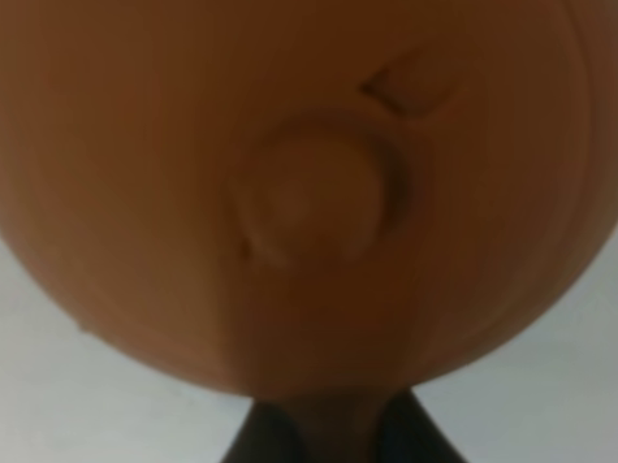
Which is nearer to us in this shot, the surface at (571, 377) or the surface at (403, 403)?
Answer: the surface at (403, 403)
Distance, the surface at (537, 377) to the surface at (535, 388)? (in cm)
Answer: 0.3 centimeters
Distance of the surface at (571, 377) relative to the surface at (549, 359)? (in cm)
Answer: 0.8 centimeters
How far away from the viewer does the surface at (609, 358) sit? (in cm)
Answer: 18.4 centimeters
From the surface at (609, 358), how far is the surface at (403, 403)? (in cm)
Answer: 9.5 centimeters
